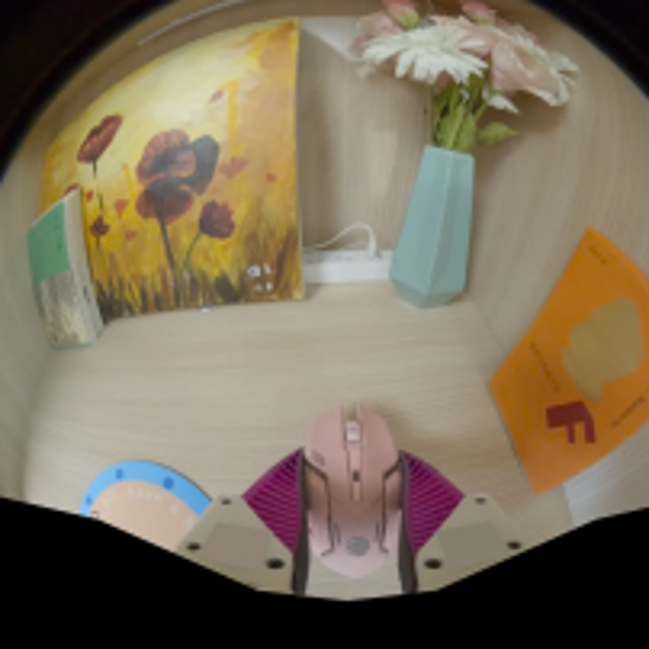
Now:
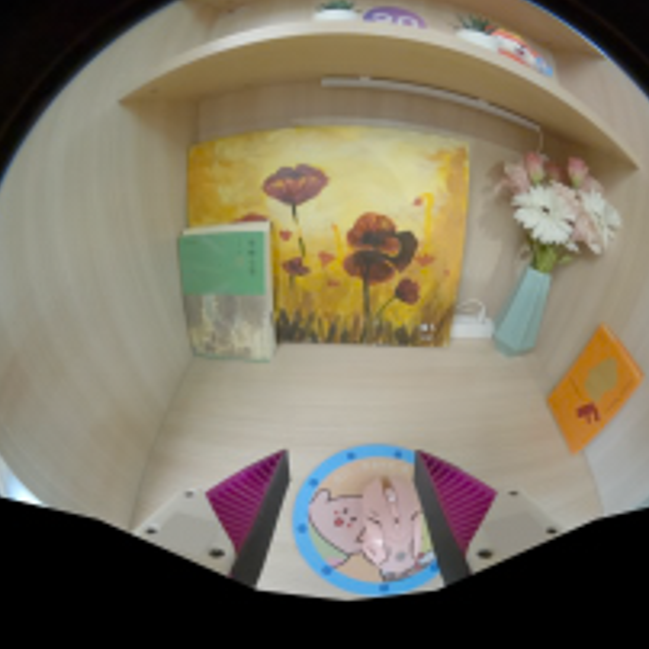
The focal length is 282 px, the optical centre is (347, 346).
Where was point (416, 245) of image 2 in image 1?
[217, 152]
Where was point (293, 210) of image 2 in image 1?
[94, 166]
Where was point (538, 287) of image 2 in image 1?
[448, 176]
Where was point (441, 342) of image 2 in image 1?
[290, 291]
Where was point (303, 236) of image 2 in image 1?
[101, 189]
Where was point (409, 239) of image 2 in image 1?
[206, 146]
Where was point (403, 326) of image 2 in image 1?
[222, 273]
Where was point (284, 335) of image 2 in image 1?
[107, 311]
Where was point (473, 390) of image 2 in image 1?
[333, 370]
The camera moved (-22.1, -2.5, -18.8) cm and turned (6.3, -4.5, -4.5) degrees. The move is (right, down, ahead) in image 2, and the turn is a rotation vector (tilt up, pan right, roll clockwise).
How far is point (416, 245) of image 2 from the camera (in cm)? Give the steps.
Same point in image 1: (217, 152)
Lens distortion: too large to triangulate
Depth by eye ≈ 44.3 cm
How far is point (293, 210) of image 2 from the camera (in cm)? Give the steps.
Same point in image 1: (94, 166)
Lens distortion: too large to triangulate
Depth by eye ≈ 42.0 cm
